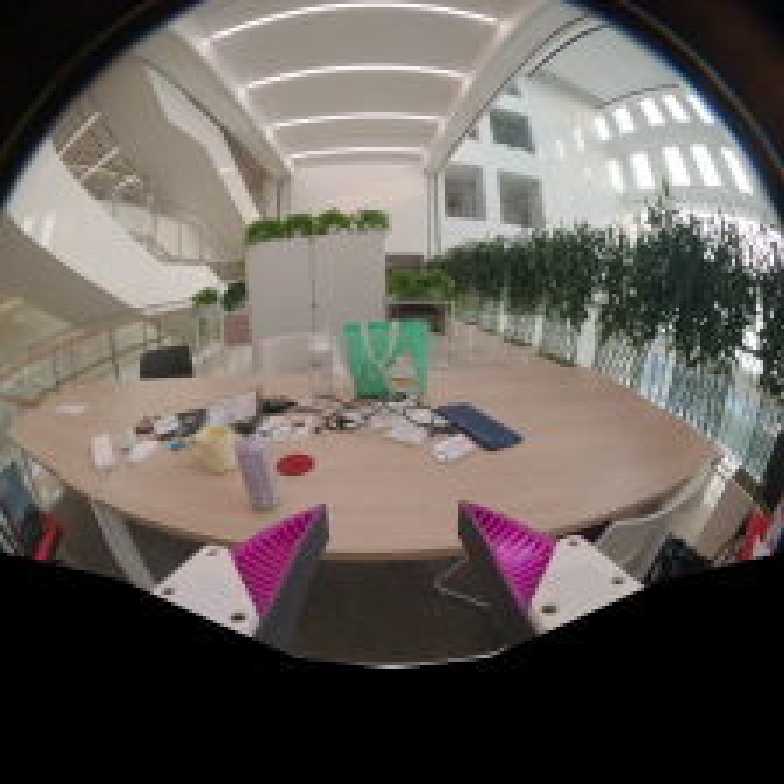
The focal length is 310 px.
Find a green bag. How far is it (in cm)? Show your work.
Position in the image: (386, 358)
Edge pixels: (348, 360), (425, 360)
Span in pixels = 425 - 348 = 77 px
True span ≈ 26.2 cm
Depth = focal length · true span / span in pixels = 310 · 26.2 / 77 = 105.5 cm
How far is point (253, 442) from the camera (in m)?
0.461
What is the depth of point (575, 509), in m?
0.466
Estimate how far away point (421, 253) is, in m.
7.425
